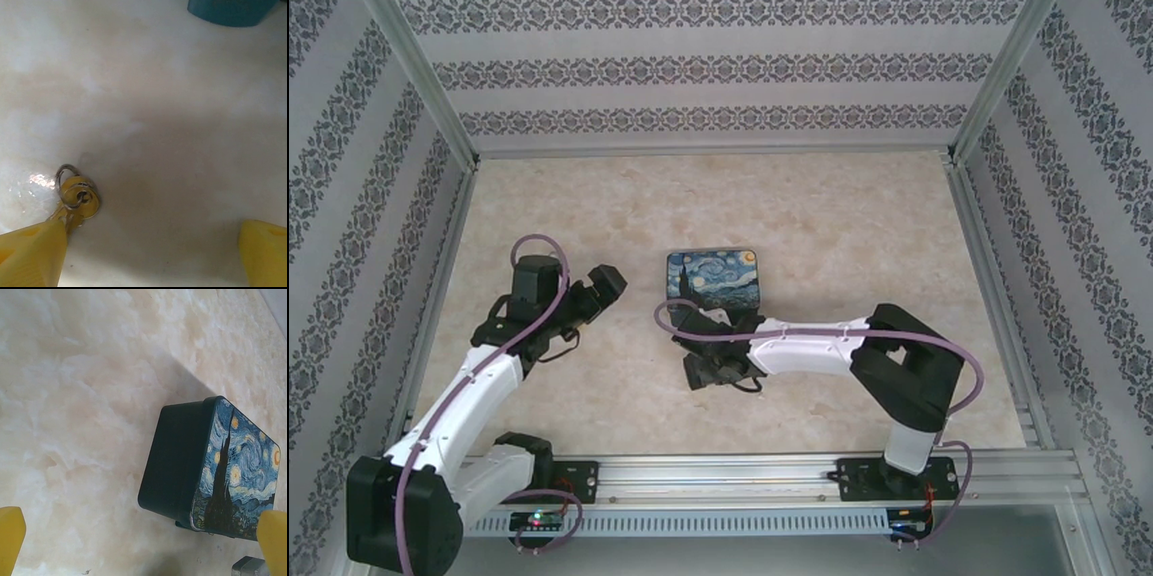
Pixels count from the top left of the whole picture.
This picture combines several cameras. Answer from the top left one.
how much sideways and how much vertical for the gripper to target the small thin metal key at column 79, row 200
Answer in m. Number only. Count right and down as positive.
Answer: (-0.028, -0.010)
how far do I still have to push forward to be even with the small thin metal key at column 79, row 200
Answer in m. Number only.
Answer: 0.007
